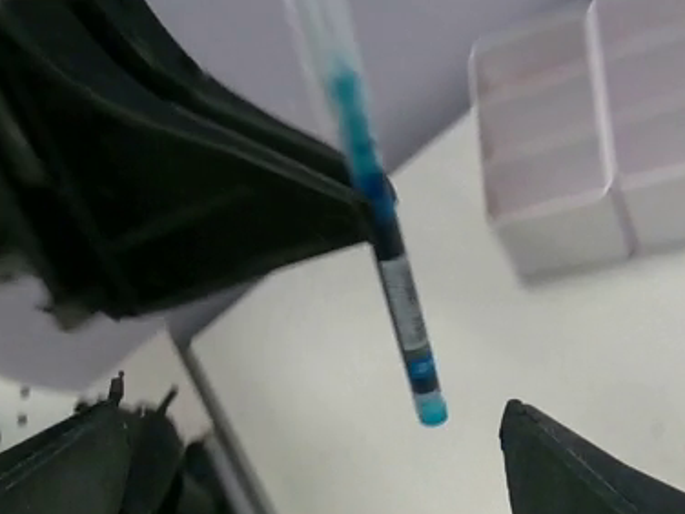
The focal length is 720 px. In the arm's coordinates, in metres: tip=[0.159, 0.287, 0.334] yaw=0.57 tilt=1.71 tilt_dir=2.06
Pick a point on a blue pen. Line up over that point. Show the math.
Blue pen: pixel (347, 104)
Going straight down, the gripper lands: below the picture
Offset right in the picture ~ 0.023 m
Offset up in the picture ~ 0.078 m
Picture right, in the arm's axes = (cos(yaw), sin(yaw)) = (cos(0.57), sin(0.57)) = (0.842, 0.540)
Picture up, in the arm's axes = (-sin(yaw), cos(yaw)) = (-0.540, 0.842)
Move = offset right * picture right + offset up * picture up = 0.023 * (0.842, 0.540) + 0.078 * (-0.540, 0.842) = (-0.023, 0.078) m
New position = tip + move = (0.159, 0.287) + (-0.023, 0.078) = (0.136, 0.365) m
Distance to move = sqrt((-0.023)**2 + 0.078**2) = 0.081 m
Lined up before moving (within 0.02 m)? 0.081 >= 0.02, so no
